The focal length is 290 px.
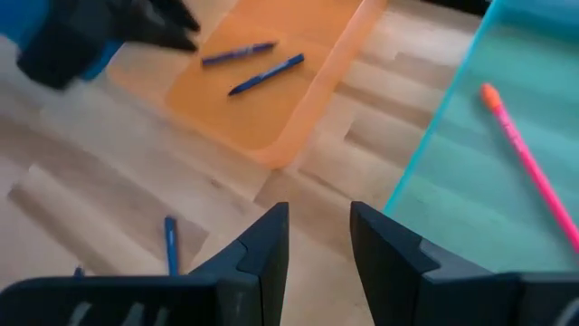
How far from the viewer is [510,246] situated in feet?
0.738

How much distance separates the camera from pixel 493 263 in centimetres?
22.3

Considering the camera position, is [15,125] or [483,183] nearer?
[483,183]

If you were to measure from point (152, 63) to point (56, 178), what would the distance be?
167mm

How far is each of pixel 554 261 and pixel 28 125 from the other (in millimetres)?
544

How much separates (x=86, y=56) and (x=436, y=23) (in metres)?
0.323

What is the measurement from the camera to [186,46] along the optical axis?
29.6cm

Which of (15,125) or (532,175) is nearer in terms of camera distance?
(532,175)

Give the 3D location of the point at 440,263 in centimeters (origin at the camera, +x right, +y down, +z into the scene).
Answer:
(3.1, 2.2, 6.3)

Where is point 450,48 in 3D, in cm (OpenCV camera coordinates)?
(15.5, -11.6, 29.3)

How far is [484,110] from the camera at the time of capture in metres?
0.265

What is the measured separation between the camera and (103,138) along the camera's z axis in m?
0.325

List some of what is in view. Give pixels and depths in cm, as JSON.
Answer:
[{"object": "light green-teal bin", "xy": [451, 181], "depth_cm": 24.9}, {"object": "pink pencil", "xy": [529, 167], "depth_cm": 23.9}]

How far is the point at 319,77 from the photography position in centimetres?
27.9

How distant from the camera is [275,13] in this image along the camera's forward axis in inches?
13.71

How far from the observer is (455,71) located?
284mm

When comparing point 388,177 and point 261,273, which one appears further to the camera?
point 388,177

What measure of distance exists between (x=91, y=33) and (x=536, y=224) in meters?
0.361
